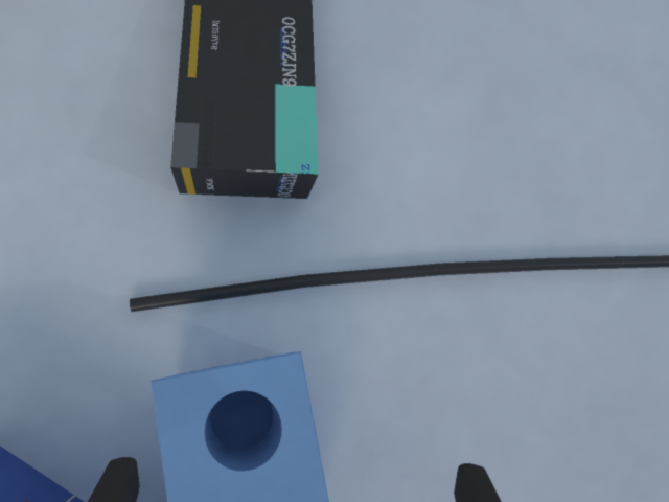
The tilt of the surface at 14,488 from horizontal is 90°.
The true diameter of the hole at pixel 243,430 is 2.1 cm.
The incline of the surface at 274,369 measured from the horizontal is 0°.
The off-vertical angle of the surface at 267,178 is 0°.
